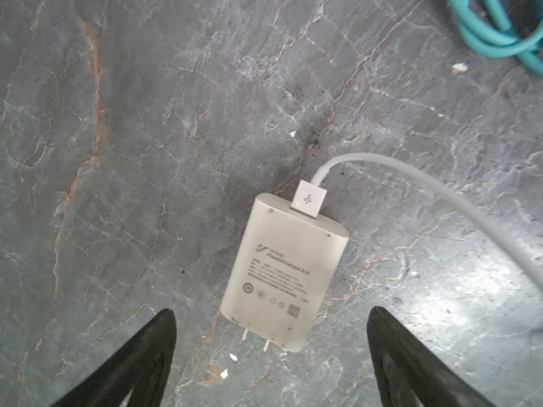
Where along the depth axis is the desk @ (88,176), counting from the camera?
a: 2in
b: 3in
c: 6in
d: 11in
c
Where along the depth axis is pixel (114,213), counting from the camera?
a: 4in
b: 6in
b
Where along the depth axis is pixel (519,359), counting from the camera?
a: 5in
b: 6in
a
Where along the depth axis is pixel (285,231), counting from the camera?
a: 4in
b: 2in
a
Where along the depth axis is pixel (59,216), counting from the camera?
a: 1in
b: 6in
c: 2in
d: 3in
b
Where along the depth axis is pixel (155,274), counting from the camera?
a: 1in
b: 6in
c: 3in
b
